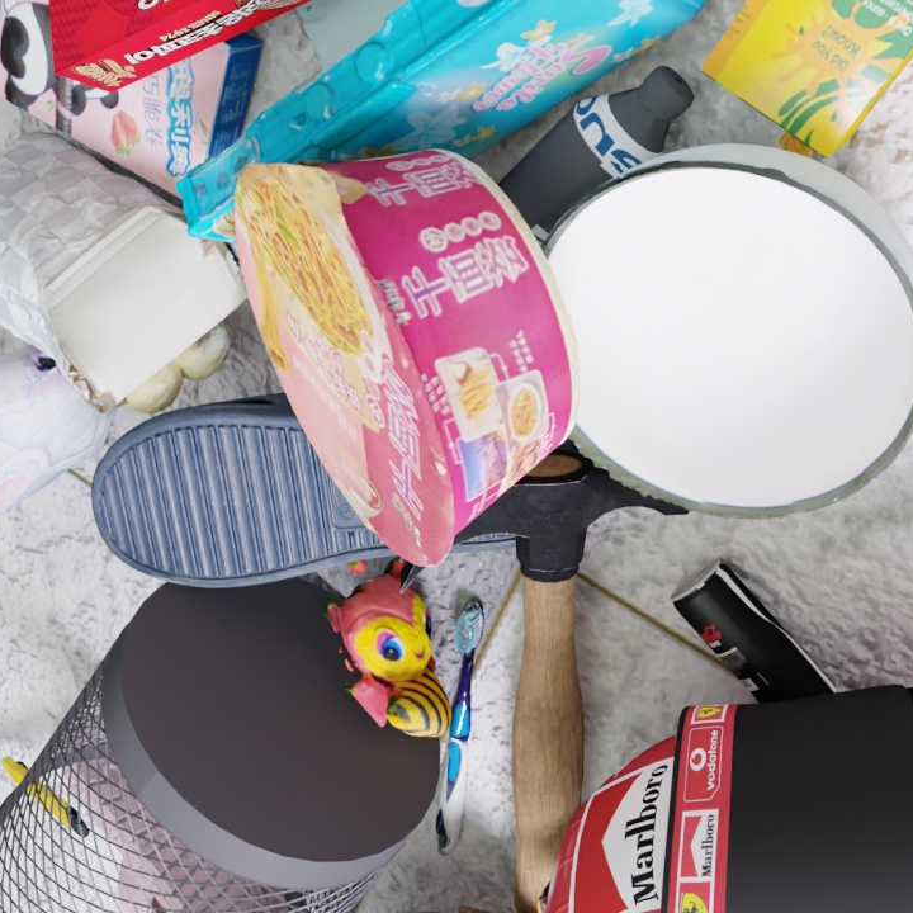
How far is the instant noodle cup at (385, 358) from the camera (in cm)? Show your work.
Edge pixels: (259, 163), (433, 566)
Actual size ≈ 18.3 cm
Size in pixels = √((433 − 259)² + (566 − 163)²) = 439 px
Focal length ≈ 1160 px
Distance = focal length × actual size ÷ size in pixels = 1160 × 18.3 ÷ 439 = 48.4 cm
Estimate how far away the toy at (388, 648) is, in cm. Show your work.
Edge pixels: (392, 563), (442, 736)
Actual size ≈ 9.9 cm
Size in pixels = √((442 − 392)² + (736 − 563)²) = 180 px
Distance = focal length × actual size ÷ size in pixels = 1160 × 9.9 ÷ 180 = 63.8 cm
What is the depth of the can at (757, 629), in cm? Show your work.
Edge pixels: (697, 573), (804, 697)
Actual size ≈ 7.7 cm
Size in pixels = √((804 − 697)² + (697 − 573)²) = 164 px
Distance = focal length × actual size ÷ size in pixels = 1160 × 7.7 ÷ 164 = 54.5 cm
